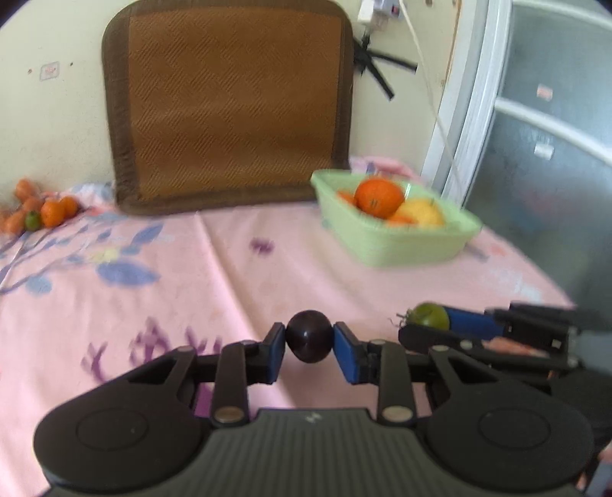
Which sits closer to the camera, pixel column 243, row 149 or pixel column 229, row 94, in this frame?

Pixel column 229, row 94

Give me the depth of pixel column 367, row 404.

15.5 cm

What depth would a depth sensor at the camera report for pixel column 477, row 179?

53.6 cm

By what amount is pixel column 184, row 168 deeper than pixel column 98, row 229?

10.7 cm

